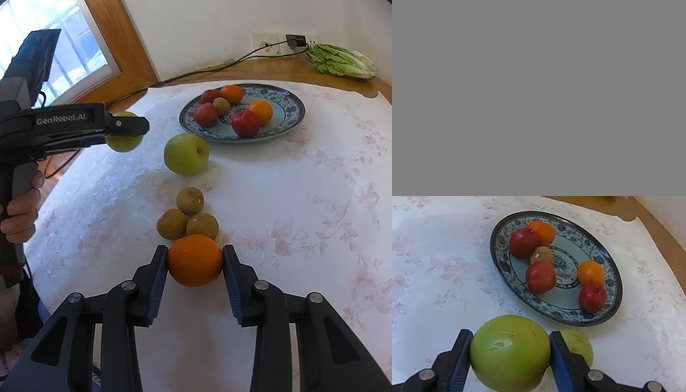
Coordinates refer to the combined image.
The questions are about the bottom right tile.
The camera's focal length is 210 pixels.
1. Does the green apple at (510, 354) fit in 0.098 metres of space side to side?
yes
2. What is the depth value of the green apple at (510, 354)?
~9.3 centimetres
